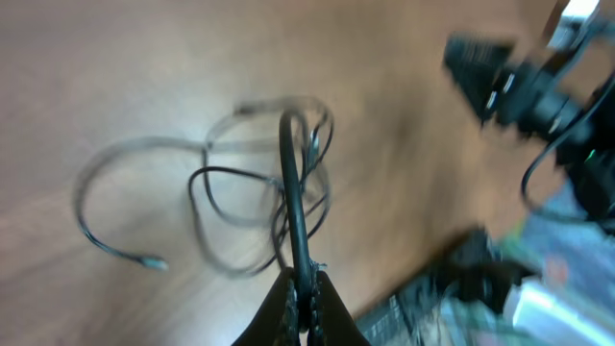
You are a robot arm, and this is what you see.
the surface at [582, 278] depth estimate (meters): 0.940
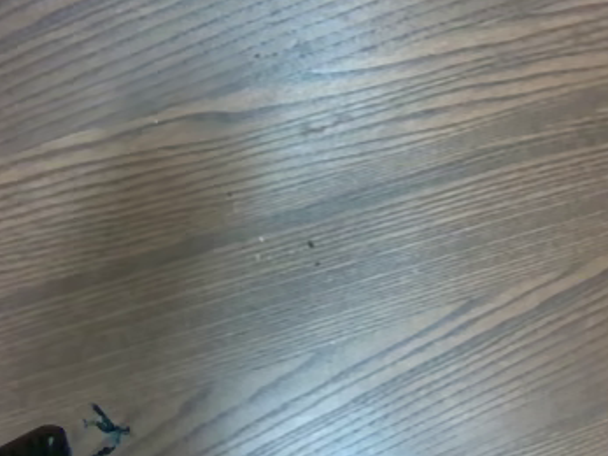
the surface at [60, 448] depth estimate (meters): 0.095
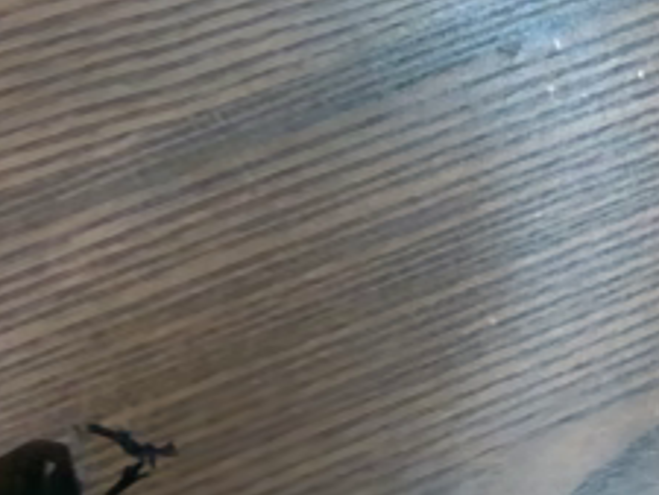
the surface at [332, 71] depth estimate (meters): 0.206
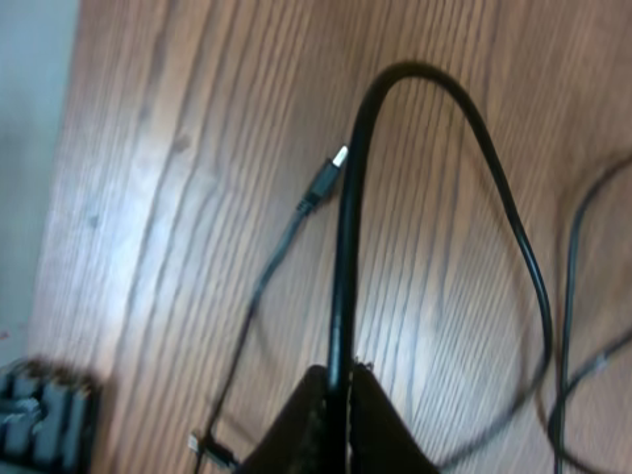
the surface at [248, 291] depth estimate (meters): 0.276
